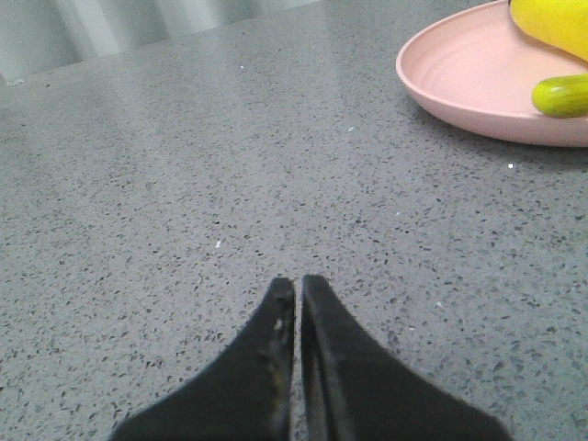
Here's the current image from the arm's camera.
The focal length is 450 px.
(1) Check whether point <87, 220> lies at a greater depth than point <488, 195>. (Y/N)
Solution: Y.
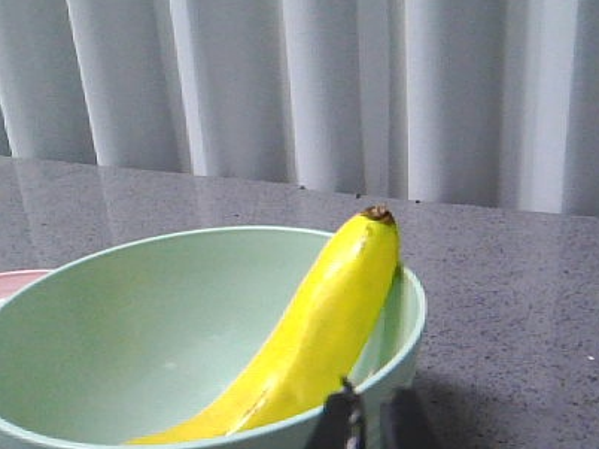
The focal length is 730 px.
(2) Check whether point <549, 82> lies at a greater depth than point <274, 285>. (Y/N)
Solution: Y.
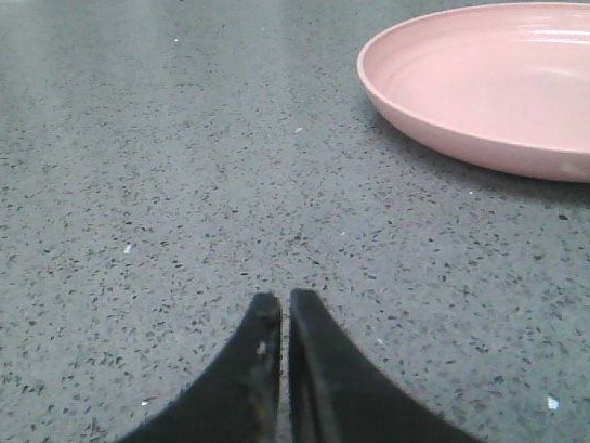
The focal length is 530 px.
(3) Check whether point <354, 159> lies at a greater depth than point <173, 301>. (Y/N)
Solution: Y.
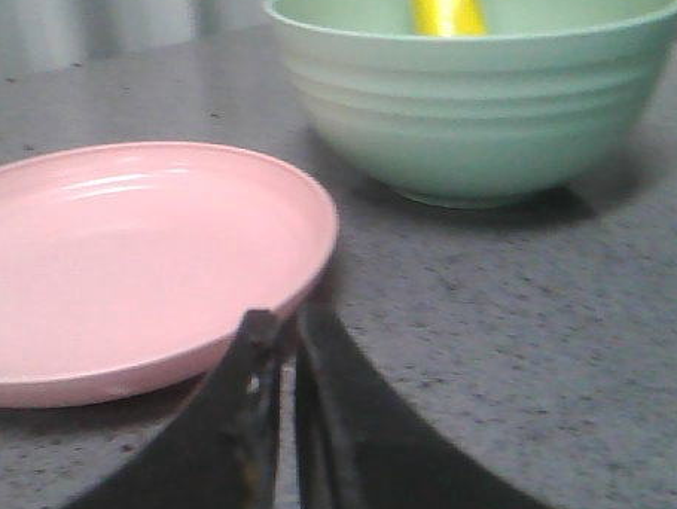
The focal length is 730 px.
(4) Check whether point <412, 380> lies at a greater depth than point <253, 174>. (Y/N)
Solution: N.
